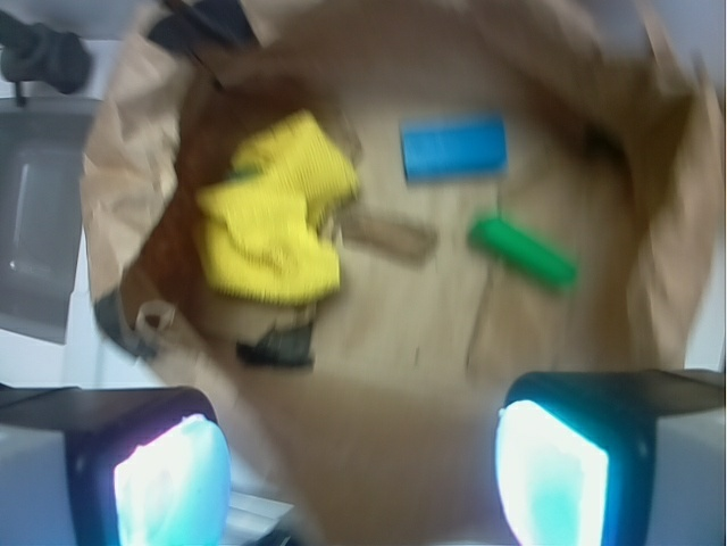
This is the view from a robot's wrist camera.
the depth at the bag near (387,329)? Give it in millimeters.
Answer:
237
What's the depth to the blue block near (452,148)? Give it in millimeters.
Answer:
220
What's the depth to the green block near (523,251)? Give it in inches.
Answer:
8.0
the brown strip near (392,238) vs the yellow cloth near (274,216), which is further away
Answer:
brown strip
